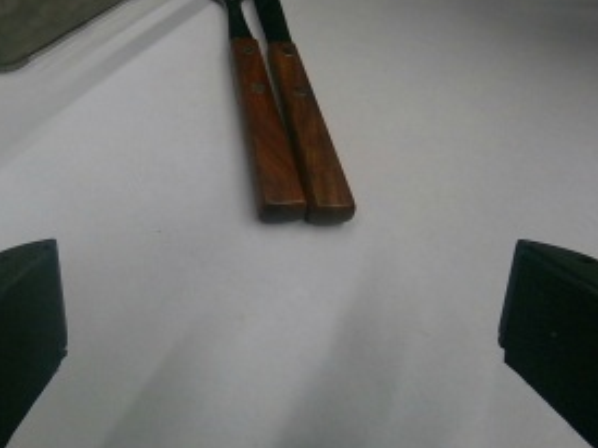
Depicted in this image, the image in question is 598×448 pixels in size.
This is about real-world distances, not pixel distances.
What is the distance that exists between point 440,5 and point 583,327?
0.256m

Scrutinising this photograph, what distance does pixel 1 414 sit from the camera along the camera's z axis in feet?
0.201

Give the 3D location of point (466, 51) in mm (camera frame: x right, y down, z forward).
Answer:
(87, -91, 260)

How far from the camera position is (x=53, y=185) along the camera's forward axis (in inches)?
6.00

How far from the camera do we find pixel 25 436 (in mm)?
107

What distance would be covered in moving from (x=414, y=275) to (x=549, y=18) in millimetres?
225

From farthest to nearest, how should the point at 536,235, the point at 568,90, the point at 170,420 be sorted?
the point at 568,90 > the point at 536,235 > the point at 170,420

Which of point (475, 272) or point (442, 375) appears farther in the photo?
point (475, 272)

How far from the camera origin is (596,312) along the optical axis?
76 mm

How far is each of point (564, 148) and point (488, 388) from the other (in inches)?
5.12

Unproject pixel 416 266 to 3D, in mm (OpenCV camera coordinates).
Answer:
(39, 14, 166)

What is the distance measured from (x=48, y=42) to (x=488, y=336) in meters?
0.205

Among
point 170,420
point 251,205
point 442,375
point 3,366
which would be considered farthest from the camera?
point 251,205

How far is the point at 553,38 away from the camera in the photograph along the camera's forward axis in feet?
0.944

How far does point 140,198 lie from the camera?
0.157m

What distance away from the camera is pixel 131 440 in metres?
0.113

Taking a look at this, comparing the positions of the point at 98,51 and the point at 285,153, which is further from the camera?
the point at 98,51

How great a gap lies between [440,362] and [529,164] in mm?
109

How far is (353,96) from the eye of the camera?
0.217m

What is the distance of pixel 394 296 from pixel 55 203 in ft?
0.380

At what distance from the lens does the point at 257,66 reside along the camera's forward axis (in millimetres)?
198

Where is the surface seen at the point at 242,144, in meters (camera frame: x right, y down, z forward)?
(-0.023, -0.031, 0.184)
